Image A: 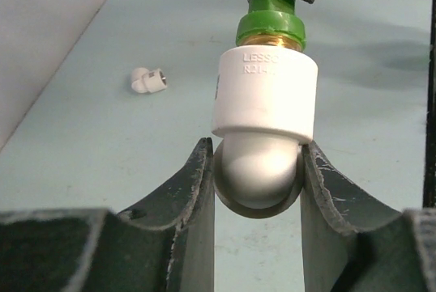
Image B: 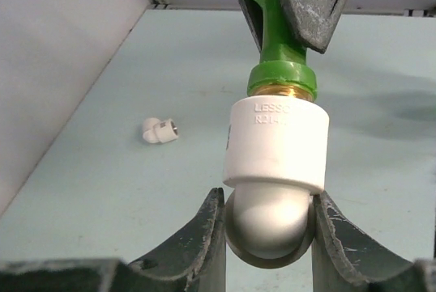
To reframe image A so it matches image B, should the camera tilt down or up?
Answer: up
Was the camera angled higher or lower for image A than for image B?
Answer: lower
